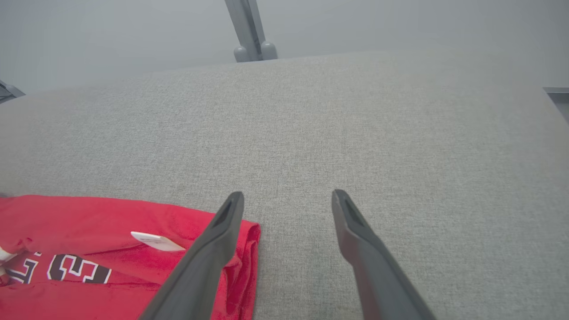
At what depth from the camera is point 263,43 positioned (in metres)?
0.577

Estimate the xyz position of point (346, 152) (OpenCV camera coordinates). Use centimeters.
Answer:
(6.4, -0.7, 22.5)

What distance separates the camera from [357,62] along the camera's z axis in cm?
30.3

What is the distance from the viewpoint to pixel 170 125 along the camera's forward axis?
28.3 centimetres

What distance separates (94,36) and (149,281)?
0.734 meters

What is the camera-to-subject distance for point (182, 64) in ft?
2.109

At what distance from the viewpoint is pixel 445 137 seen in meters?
0.215

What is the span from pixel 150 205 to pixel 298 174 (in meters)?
0.149

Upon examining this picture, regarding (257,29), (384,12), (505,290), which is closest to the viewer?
(505,290)

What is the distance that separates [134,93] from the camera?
34.4cm

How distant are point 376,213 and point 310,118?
12.5cm

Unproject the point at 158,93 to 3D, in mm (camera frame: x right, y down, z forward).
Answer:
(-192, -101, 332)

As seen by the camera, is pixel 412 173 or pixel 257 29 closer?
pixel 412 173

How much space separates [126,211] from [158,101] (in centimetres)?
17.6

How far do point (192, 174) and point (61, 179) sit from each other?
0.186 m

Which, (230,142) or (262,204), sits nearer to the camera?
(262,204)

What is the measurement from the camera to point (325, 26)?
52.1 centimetres

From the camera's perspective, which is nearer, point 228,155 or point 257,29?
point 228,155

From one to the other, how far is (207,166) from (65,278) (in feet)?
0.555

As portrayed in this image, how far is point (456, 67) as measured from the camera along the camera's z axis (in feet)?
0.867

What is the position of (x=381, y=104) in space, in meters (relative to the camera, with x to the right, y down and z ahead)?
(0.112, -0.063, 0.252)

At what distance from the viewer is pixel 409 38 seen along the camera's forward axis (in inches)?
20.20

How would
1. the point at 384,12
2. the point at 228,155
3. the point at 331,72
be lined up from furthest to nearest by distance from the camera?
the point at 384,12
the point at 331,72
the point at 228,155
